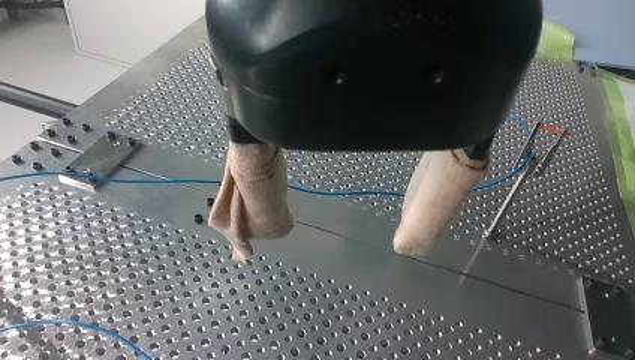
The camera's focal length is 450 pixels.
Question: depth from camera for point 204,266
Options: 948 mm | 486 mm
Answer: 486 mm

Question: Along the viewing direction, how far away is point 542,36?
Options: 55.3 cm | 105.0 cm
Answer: 105.0 cm

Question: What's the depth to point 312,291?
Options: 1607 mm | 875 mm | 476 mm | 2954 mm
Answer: 476 mm

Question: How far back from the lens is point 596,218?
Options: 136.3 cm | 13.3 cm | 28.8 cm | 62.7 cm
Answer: 62.7 cm

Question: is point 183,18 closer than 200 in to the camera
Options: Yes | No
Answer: Yes

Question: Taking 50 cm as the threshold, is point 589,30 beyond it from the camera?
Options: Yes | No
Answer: Yes

